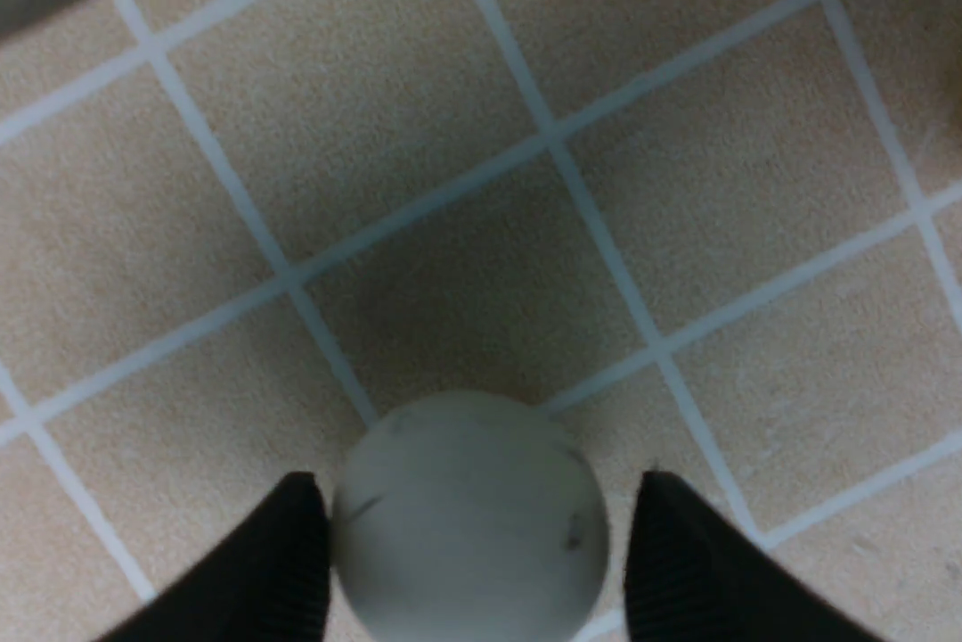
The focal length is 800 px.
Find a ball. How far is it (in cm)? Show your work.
Position in the image: (473, 529)
Opposite edges: (332, 516), (606, 516)
Size in the image = 606 − 332 = 274 px
True size ≈ 3.7 cm
Depth = focal length × true size / size in the image = 800 × 3.7 / 274 = 10.8 cm
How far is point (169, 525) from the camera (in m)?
0.13
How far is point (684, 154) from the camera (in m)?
0.13
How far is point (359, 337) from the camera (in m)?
0.13
